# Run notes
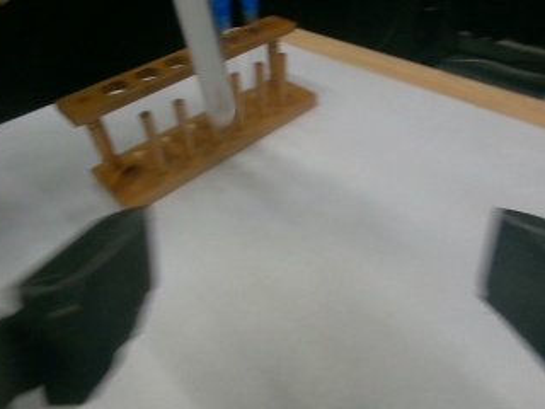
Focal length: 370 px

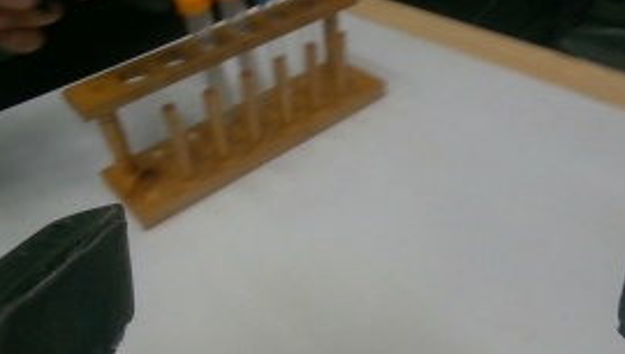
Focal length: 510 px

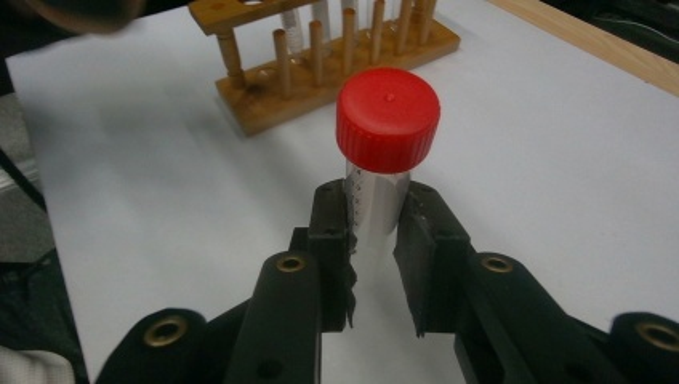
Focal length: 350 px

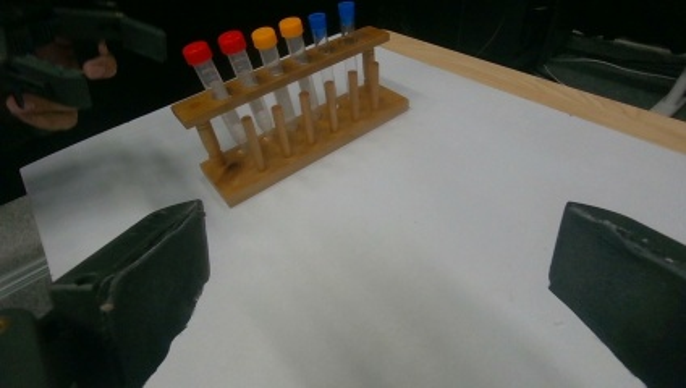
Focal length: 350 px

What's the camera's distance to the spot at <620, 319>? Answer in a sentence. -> The camera is separated from the spot at <620, 319> by 6.9 cm.
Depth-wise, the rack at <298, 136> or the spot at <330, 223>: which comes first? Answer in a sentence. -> Comparing the rack at <298, 136> with the spot at <330, 223>, the nearer to the camera is the spot at <330, 223>.
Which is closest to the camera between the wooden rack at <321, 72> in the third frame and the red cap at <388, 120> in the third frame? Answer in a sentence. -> Between the wooden rack at <321, 72> in the third frame and the red cap at <388, 120> in the third frame, the lens is nearest to the red cap.
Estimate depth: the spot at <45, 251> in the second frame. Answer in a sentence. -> The camera sees the spot at <45, 251> in the second frame at a depth of 7.0 cm.
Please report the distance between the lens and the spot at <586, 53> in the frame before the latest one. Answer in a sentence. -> The z-distance from the camera to the spot at <586, 53> in the frame before the latest one is 36.3 cm.
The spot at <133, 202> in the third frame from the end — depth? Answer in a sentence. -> Seen from the camera, the spot at <133, 202> in the third frame from the end lies at a depth of 34.8 cm.
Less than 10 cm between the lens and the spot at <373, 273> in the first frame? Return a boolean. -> False
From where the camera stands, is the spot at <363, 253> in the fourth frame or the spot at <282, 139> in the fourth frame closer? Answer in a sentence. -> Between the spot at <363, 253> in the fourth frame and the spot at <282, 139> in the fourth frame, the one more in the foreground is the spot at <363, 253> in the fourth frame.
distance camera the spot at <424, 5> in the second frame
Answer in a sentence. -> The distance between the lens and the spot at <424, 5> in the second frame is 160.0 cm.
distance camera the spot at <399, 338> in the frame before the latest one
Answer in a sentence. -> The spot at <399, 338> in the frame before the latest one has a depth from the camera of 19.8 cm.
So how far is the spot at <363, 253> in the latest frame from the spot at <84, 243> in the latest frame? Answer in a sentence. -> The direct distance between the spot at <363, 253> in the latest frame and the spot at <84, 243> in the latest frame works out to 25.6 cm.
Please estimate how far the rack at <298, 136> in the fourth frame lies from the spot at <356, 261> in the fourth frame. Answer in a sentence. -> The real-world distance between the rack at <298, 136> in the fourth frame and the spot at <356, 261> in the fourth frame is approximately 16.5 cm.
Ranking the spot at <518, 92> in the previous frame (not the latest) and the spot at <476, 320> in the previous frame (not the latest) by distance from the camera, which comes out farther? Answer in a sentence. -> As for the spot at <518, 92> in the previous frame (not the latest) and the spot at <476, 320> in the previous frame (not the latest), the farther away is the spot at <518, 92> in the previous frame (not the latest).
